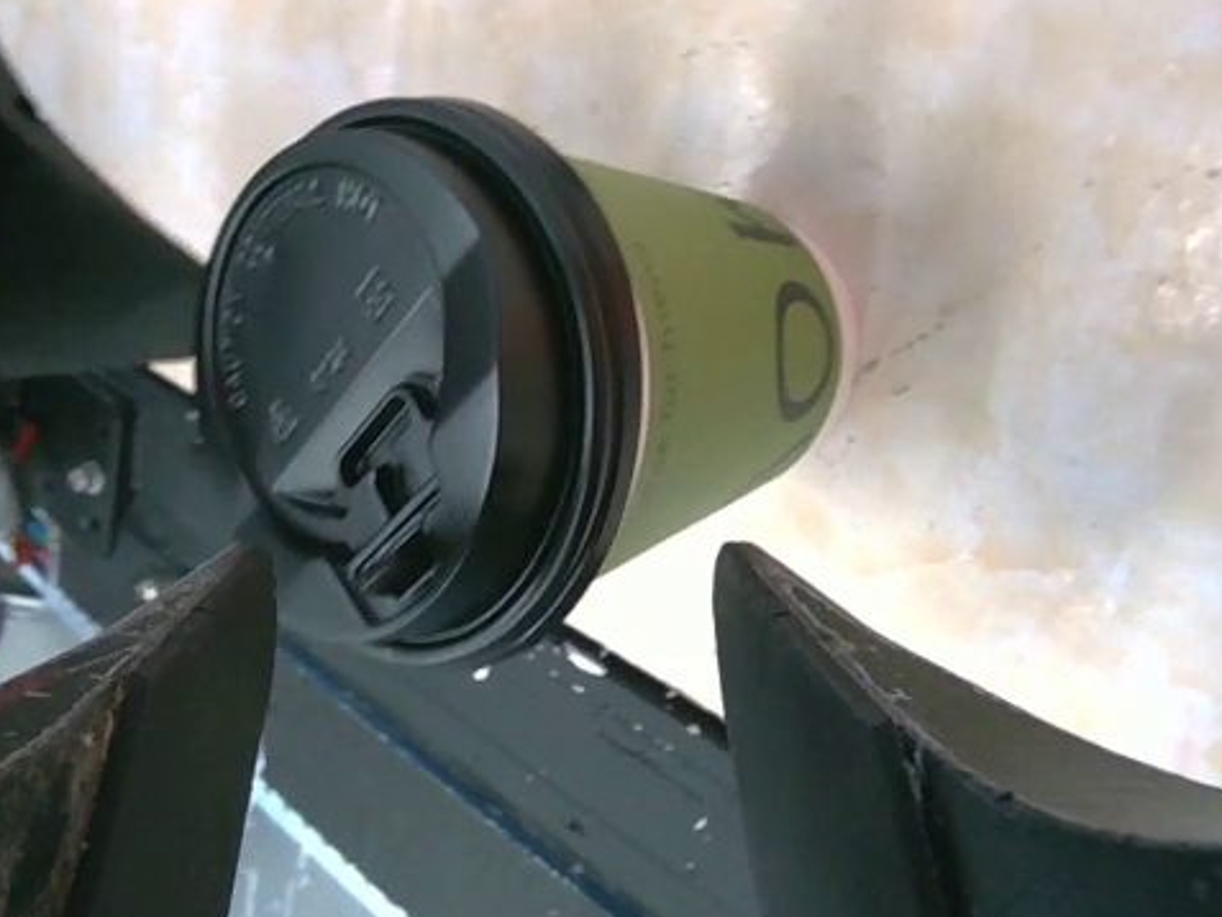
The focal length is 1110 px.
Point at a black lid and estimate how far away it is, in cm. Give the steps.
Location: (421, 395)
Endpoints: (420, 101), (420, 659)
Apparent size = 659 - 101 = 558 px
Real size ≈ 8.2 cm
Distance from the camera = focal length · real size / apparent size = 1110 · 8.2 / 558 = 16.3 cm
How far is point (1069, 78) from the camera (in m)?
0.207
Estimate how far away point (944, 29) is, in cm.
22.1
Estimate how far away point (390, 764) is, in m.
0.352
